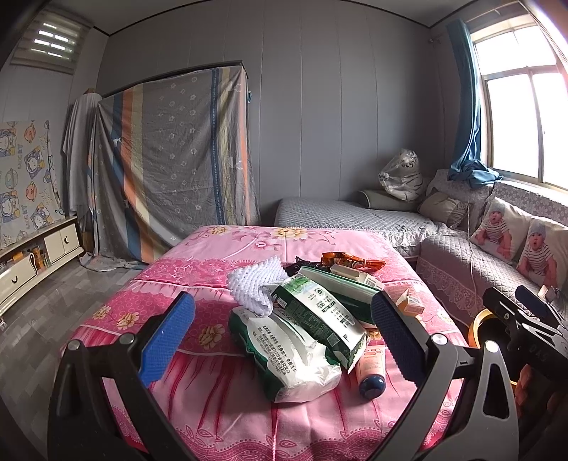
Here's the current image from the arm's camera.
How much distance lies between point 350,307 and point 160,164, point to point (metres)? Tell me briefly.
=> A straight line from point 350,307 to point 160,164 would be 1.72 metres long.
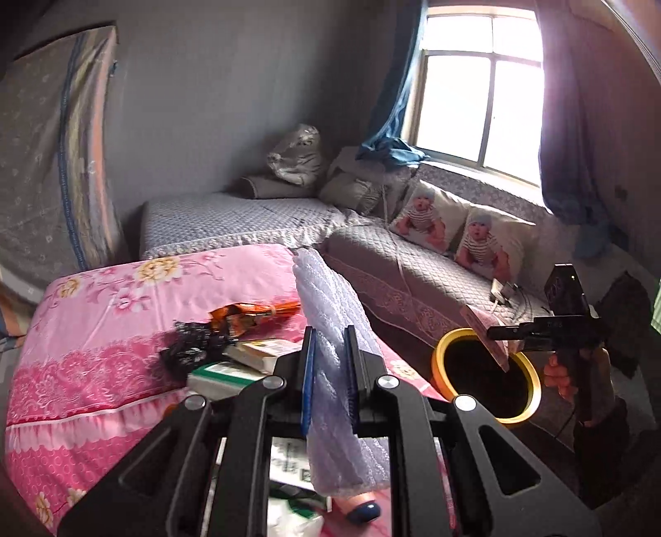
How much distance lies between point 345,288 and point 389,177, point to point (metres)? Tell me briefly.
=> A straight line from point 345,288 to point 389,177 would be 1.79 metres long.
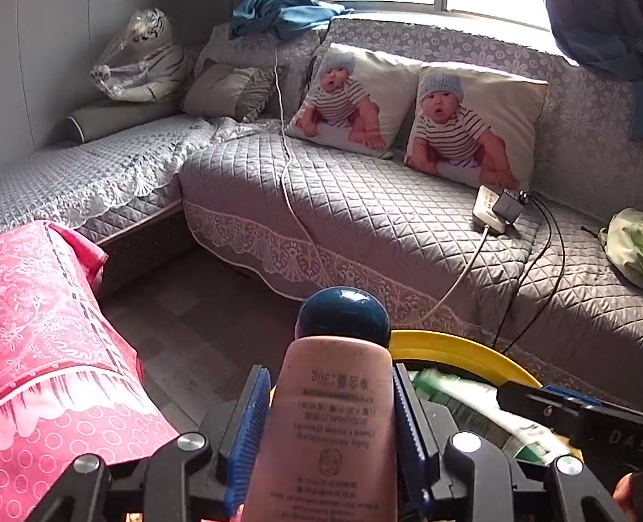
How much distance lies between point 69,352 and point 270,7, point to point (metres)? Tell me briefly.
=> A straight line from point 69,352 to point 270,7 would be 1.66 metres long.
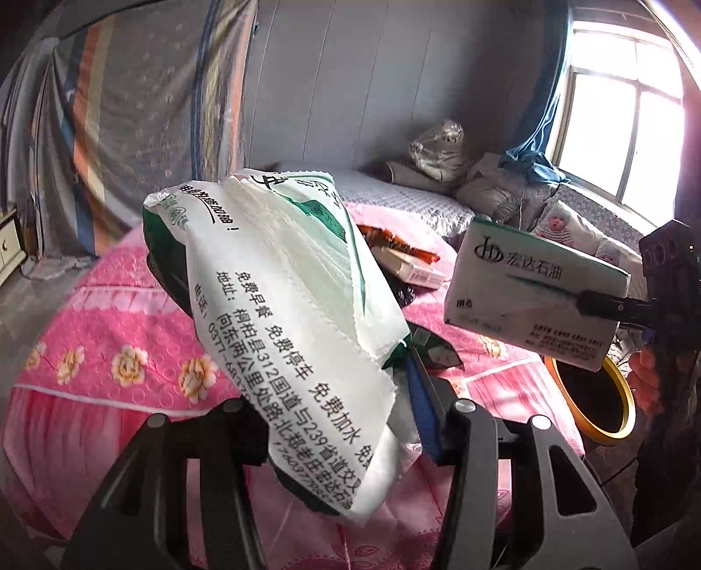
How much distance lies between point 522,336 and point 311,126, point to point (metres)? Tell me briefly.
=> A straight line from point 522,336 to point 311,126 would be 1.97 metres long.
